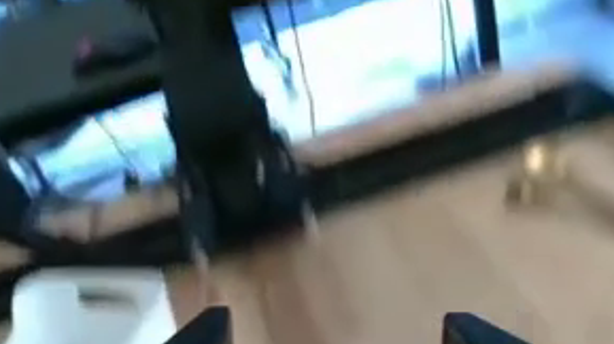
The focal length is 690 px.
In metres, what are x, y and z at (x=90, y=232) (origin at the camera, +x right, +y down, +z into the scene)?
(-0.235, 0.066, 0.737)

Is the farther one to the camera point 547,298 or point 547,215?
point 547,215

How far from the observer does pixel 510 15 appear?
3291mm

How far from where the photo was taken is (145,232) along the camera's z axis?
27.14 inches

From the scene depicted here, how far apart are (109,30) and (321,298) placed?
750 mm

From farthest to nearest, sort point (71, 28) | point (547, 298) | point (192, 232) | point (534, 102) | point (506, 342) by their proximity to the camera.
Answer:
point (71, 28)
point (534, 102)
point (192, 232)
point (547, 298)
point (506, 342)

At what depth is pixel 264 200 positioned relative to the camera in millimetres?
640

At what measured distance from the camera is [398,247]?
0.591 m

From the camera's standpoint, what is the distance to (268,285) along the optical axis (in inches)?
23.13

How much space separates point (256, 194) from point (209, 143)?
69 mm

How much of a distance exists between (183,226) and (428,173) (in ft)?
0.792

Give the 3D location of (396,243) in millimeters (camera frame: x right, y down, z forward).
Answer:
(77, 62, 595)

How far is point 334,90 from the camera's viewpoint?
2933 mm

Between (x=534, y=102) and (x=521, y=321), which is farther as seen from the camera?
(x=534, y=102)

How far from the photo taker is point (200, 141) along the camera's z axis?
0.596 m

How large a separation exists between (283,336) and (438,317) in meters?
0.119

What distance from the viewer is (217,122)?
0.593m

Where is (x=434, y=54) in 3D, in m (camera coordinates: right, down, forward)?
(0.542, -0.499, 2.991)

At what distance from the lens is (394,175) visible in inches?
26.42

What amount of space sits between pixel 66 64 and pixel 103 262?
529mm

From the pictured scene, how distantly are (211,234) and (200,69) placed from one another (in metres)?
0.158

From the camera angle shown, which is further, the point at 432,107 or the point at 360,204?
the point at 432,107

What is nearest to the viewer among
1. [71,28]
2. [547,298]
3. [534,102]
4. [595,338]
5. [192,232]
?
[595,338]
